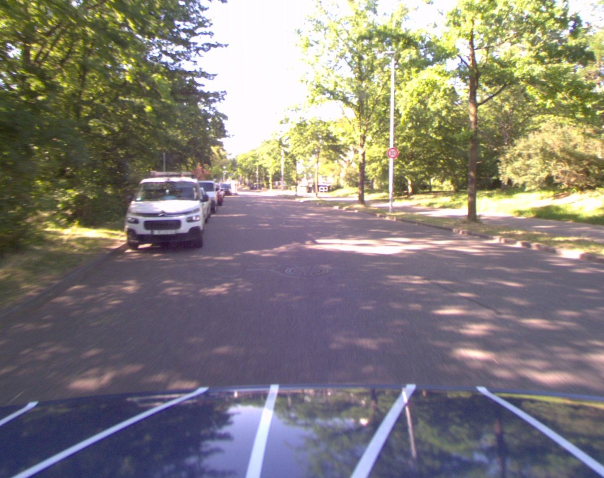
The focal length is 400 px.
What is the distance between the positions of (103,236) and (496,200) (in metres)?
23.9

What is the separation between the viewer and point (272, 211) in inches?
921

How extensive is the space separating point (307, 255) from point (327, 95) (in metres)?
16.8

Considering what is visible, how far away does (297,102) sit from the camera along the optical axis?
29.1 m

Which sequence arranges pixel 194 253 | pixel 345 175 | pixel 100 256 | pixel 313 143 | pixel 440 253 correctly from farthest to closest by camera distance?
pixel 345 175 > pixel 313 143 > pixel 440 253 > pixel 194 253 > pixel 100 256

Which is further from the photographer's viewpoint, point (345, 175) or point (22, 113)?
point (345, 175)

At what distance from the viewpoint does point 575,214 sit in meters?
18.9

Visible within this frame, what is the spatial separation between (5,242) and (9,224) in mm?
746

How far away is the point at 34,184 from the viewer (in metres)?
7.25

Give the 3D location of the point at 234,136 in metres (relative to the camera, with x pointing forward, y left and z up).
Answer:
(43.38, 7.74, 11.42)

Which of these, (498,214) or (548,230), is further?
(498,214)

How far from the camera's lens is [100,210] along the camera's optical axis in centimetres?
1263

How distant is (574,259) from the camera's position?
10405mm

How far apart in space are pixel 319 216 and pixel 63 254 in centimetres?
1529

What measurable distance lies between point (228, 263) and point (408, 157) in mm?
28746

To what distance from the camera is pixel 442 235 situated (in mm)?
15610

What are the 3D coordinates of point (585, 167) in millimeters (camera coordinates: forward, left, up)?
(20238, -13613, 3588)

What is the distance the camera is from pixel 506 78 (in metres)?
13.3

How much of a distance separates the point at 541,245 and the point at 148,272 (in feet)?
36.0

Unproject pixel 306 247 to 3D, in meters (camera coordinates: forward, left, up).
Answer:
(11.09, -0.06, -0.20)

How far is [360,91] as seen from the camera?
23470mm

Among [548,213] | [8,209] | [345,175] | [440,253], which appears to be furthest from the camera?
[345,175]

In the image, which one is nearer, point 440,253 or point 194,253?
point 194,253
